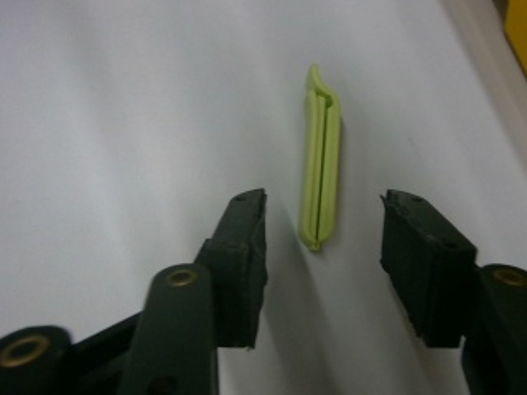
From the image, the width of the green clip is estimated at 1.1 cm.
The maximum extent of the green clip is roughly 6.0 cm.
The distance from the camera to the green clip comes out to 12.5 cm.
